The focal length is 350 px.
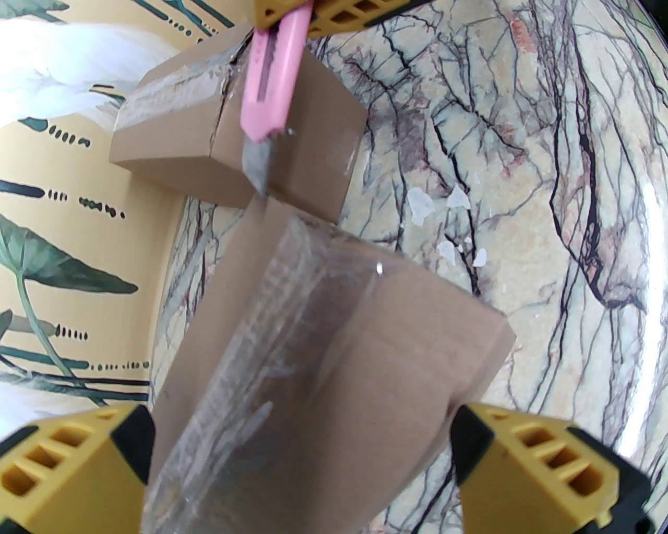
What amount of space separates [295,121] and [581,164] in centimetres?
24.7

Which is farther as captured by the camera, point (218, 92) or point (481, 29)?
point (481, 29)

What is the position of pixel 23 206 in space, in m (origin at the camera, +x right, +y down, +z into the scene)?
(-0.376, -0.067, 0.344)

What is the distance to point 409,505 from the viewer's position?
0.738ft

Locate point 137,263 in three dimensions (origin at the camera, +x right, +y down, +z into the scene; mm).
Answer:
(-256, 11, 496)

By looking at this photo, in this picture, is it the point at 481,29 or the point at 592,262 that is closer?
the point at 592,262

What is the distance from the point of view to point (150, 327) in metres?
0.514

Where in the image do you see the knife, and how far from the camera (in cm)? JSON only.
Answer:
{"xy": [270, 79], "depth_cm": 12.3}

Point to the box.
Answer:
[323,365]

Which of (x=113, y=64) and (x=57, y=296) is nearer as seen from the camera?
(x=57, y=296)

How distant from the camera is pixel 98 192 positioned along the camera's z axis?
43.8 centimetres

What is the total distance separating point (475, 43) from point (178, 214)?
50.2cm

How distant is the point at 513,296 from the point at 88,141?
1.796 ft

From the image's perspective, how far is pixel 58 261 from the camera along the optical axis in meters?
0.392

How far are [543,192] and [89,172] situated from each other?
545 mm

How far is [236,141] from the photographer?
22.9 cm

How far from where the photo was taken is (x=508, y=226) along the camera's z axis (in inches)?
9.50

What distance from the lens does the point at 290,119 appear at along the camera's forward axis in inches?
10.35

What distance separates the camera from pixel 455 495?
0.206m
